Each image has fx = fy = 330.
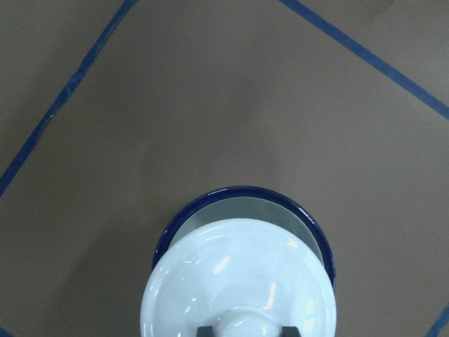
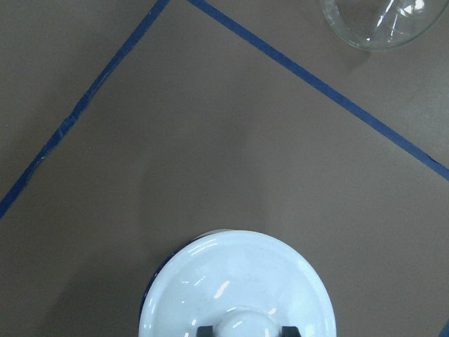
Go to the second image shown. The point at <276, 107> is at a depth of 30.9 centimetres.
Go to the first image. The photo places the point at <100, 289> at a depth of 29.0 centimetres.
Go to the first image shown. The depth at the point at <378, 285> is 29.3 centimetres.
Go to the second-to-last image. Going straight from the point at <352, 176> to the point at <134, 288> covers 21.9 centimetres.
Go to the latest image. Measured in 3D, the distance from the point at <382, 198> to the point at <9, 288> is 34.9 centimetres.
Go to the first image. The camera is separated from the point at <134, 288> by 29.0 centimetres.
